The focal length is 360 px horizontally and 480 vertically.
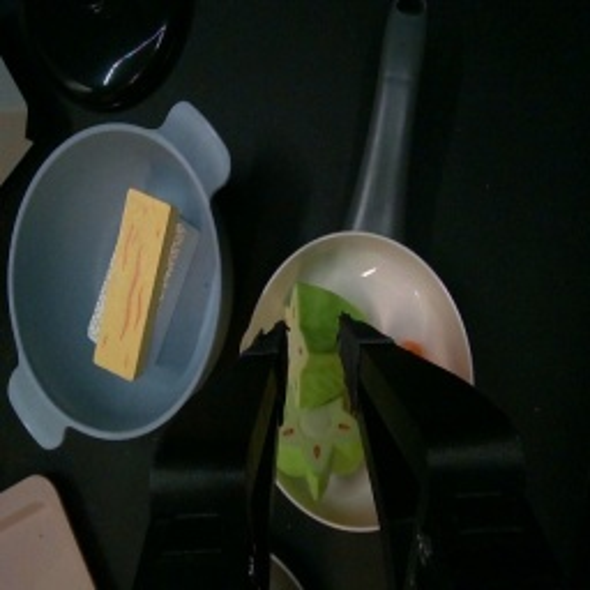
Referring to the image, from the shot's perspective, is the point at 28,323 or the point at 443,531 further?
the point at 28,323

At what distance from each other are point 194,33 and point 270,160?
79 mm

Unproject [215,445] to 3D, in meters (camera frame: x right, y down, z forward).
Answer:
(-0.016, 0.023, 0.073)

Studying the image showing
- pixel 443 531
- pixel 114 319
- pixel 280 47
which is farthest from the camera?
pixel 280 47

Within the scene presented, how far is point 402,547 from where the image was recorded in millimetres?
99

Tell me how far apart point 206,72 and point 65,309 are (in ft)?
0.437

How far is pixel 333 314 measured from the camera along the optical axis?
183mm

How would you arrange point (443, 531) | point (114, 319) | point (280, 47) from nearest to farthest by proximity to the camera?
point (443, 531), point (114, 319), point (280, 47)

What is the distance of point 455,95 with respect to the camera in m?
0.195

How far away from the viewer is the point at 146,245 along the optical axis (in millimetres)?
181

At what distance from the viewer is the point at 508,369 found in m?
0.189

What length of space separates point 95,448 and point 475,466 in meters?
0.237

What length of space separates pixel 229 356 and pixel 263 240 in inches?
2.18

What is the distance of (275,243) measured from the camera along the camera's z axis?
0.694 ft

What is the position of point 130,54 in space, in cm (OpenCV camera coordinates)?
(-10.1, -10.9, 21.7)

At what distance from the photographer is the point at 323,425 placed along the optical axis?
0.590ft

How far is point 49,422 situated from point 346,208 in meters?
0.178

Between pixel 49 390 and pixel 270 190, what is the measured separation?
14.2cm

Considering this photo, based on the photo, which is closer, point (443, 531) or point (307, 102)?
point (443, 531)

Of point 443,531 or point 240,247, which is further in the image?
point 240,247

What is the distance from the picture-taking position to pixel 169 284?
0.193 metres

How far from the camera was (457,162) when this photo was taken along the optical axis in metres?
0.194

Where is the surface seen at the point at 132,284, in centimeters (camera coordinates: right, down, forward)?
(-8.3, -0.3, 18.2)
